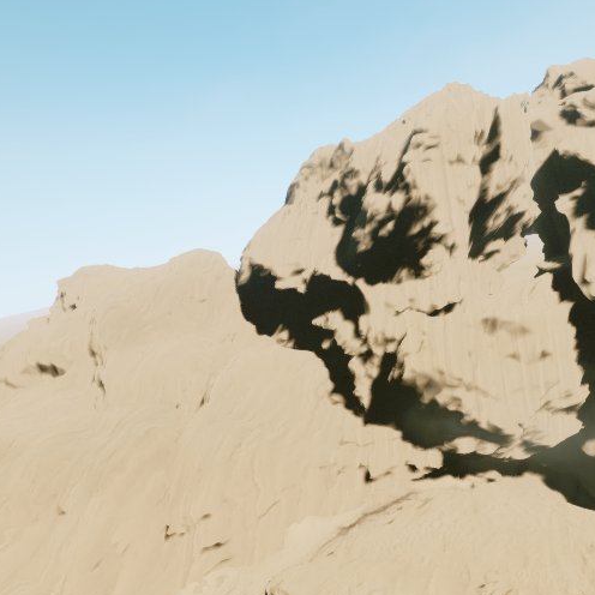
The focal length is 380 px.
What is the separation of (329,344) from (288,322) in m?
9.75

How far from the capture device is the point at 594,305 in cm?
3785

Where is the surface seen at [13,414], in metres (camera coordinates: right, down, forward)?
(-29.70, 12.12, 43.00)

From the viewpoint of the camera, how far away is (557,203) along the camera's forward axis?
47.3 m

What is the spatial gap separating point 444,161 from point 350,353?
2302 cm

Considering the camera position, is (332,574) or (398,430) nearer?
(332,574)

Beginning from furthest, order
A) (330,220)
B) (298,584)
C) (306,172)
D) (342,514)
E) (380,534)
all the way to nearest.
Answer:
1. (306,172)
2. (330,220)
3. (342,514)
4. (380,534)
5. (298,584)

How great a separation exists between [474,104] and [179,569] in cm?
5210

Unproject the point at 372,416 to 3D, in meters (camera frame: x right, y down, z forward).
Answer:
(8.33, 12.92, 42.49)

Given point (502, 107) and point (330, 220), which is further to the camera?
point (330, 220)

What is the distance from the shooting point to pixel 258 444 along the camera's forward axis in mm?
38530

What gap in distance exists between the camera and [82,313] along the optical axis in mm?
56456

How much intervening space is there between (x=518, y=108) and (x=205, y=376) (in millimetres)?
48356

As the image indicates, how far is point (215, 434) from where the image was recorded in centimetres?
3871

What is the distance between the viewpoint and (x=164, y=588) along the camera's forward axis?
33323 millimetres

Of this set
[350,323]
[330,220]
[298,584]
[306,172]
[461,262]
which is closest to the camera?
[298,584]

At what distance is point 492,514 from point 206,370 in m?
35.3

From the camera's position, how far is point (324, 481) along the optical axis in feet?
131

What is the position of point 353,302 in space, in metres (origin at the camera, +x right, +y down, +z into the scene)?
(6.91, 0.53, 46.50)

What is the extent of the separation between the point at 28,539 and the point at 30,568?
218 centimetres

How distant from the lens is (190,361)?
48.7m

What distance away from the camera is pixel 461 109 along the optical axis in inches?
1532
